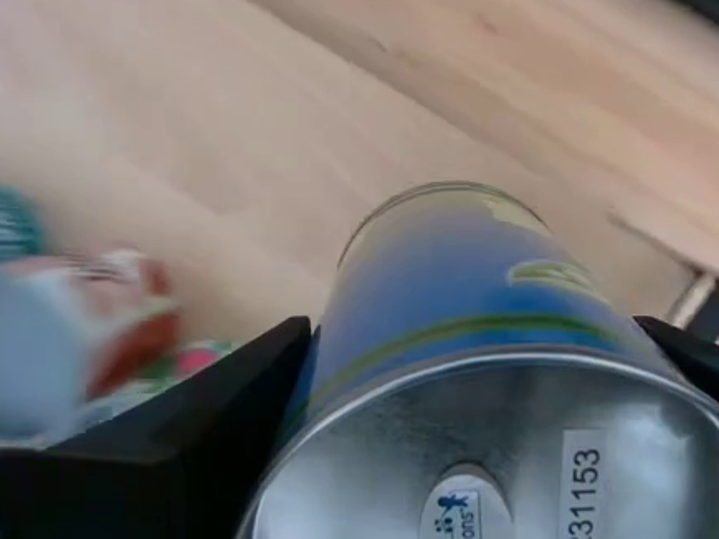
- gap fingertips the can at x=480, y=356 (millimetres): 52
